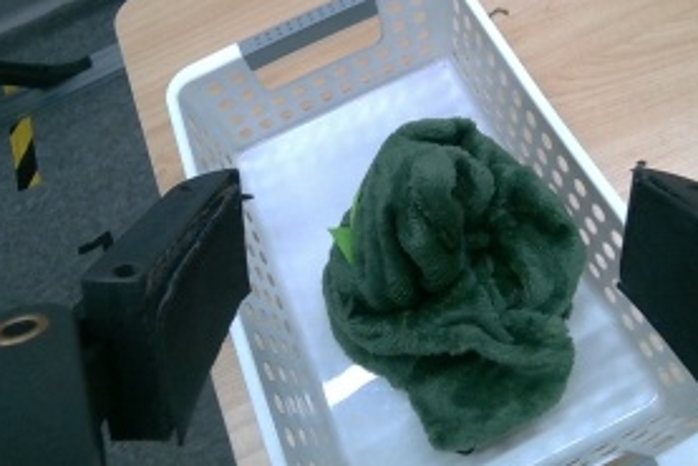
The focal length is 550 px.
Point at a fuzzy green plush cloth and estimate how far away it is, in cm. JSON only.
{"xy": [449, 278], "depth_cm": 22.2}
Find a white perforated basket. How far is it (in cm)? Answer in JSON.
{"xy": [298, 134], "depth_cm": 35.5}
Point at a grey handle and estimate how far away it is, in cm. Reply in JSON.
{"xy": [343, 13], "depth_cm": 30.2}
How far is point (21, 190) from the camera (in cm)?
113.3
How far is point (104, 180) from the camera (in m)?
1.108
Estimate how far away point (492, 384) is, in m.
0.231
